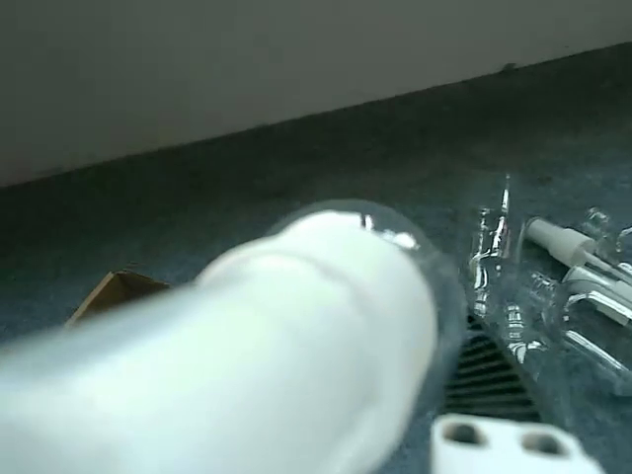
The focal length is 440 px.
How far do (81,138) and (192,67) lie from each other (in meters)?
0.133

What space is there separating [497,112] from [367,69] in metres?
0.125

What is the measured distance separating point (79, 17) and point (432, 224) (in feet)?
1.044

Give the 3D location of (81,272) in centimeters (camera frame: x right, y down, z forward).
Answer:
(-19.7, 3.0, 37.9)

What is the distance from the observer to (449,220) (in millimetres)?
339

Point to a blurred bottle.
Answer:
(296,337)

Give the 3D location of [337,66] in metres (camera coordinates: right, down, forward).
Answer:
(0.021, -0.158, 0.416)

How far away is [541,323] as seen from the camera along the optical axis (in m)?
0.275

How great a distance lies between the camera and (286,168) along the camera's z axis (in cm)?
41.5

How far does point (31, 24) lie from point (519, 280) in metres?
0.410

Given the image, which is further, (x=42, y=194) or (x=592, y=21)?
(x=42, y=194)

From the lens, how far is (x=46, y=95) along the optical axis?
1.290 ft

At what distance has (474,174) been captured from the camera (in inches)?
14.39

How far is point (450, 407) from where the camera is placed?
89mm

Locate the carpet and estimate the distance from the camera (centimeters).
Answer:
[296,178], 40.3 centimeters

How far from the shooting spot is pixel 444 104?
1.412 feet

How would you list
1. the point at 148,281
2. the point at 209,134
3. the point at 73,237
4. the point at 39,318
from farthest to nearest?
the point at 209,134 > the point at 73,237 > the point at 39,318 > the point at 148,281

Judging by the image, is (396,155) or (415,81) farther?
(415,81)

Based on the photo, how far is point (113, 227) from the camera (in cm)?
40.7
